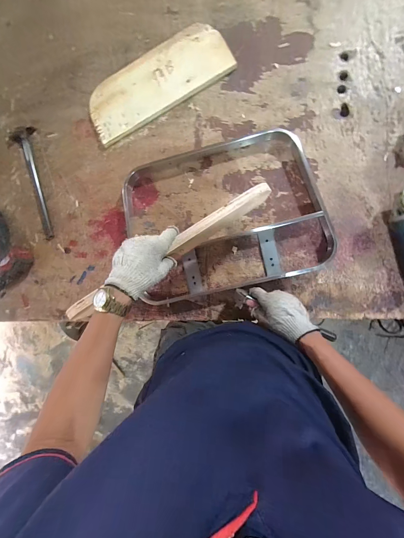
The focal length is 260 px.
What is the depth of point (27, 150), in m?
0.67
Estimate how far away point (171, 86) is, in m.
0.63
